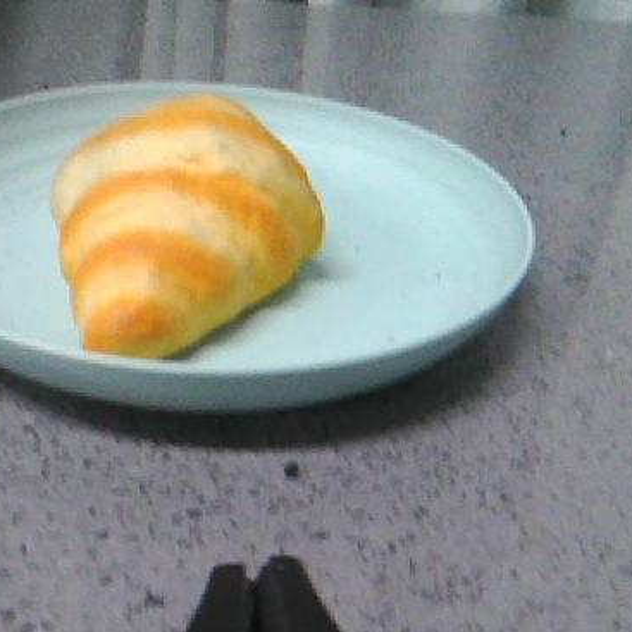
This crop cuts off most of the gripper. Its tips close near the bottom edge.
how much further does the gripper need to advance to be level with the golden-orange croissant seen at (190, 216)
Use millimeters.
137 mm forward.
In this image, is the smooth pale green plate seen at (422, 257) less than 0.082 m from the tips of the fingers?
Nope
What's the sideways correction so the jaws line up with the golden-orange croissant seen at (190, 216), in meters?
Maybe 0.019 m to the left.
